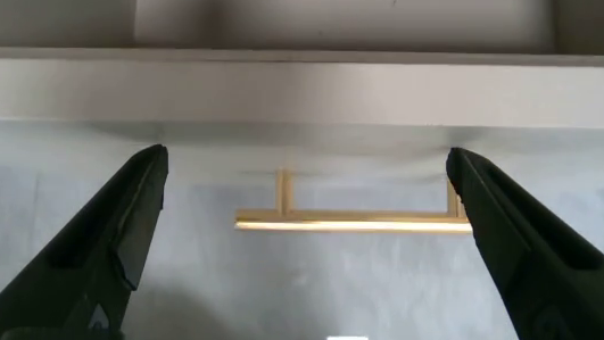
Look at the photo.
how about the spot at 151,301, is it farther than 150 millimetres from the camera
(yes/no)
yes
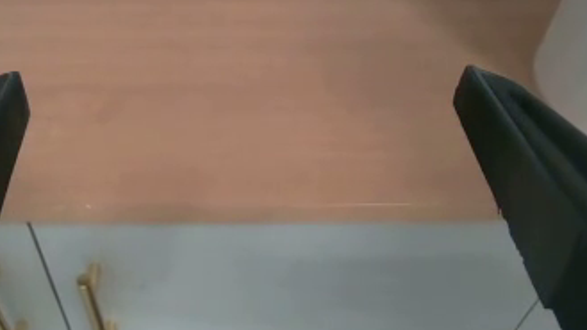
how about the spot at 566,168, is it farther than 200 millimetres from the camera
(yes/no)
no
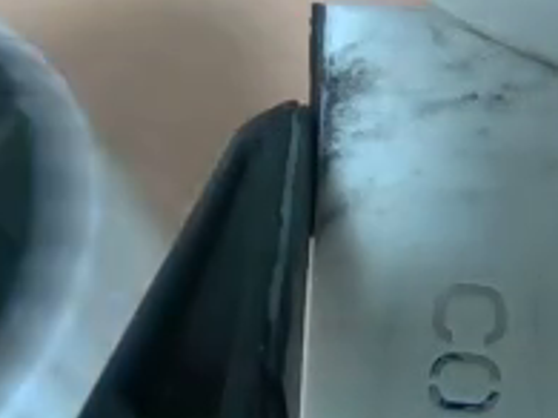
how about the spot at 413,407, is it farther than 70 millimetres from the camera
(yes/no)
yes
